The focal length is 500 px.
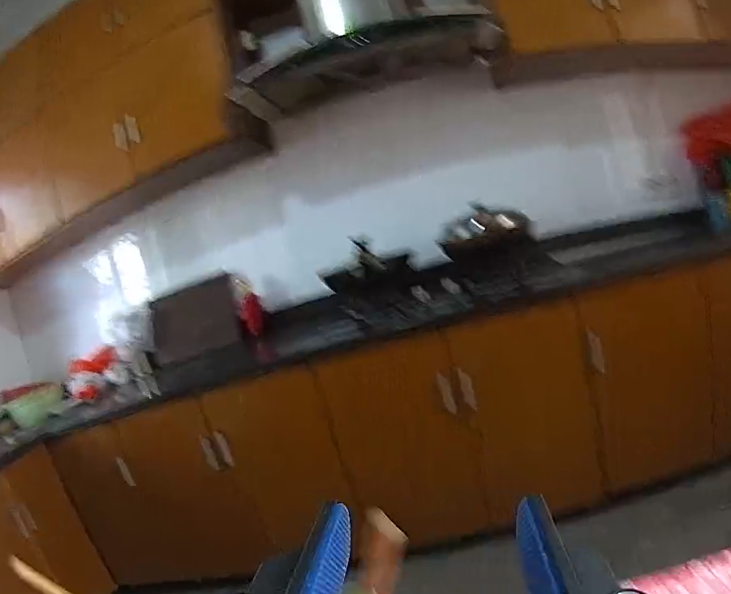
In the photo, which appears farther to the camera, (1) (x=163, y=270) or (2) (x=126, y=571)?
(1) (x=163, y=270)

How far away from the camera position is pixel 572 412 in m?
1.34

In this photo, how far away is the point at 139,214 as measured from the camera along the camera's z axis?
6.817 feet

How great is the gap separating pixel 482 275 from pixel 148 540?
5.005ft

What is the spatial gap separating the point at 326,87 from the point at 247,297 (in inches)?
33.61

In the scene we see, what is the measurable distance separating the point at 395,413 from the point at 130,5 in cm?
184.7

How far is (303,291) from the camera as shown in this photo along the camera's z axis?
6.531 ft

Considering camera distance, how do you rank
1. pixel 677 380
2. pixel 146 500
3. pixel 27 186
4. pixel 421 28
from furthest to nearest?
pixel 27 186
pixel 146 500
pixel 421 28
pixel 677 380

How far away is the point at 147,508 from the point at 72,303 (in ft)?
3.81

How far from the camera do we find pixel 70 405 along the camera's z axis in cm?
190.3

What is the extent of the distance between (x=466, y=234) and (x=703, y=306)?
2.520ft

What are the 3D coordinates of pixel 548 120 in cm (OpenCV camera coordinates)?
(68.7, -72.1, 180.5)

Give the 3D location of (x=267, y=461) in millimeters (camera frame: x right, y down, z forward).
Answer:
(-313, 495, 1472)

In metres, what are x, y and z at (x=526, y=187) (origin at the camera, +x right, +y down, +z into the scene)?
(0.607, -0.441, 1.842)

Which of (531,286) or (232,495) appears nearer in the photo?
(531,286)

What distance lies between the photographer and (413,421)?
4.599ft

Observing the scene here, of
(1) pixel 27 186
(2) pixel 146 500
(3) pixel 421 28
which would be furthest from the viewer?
(1) pixel 27 186

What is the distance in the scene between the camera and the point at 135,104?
161.9cm

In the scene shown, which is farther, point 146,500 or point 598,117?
point 598,117

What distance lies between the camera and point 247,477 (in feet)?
4.88

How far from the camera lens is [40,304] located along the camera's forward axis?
2.21 m

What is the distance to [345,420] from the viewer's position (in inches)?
56.16

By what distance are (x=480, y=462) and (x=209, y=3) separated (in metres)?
1.83
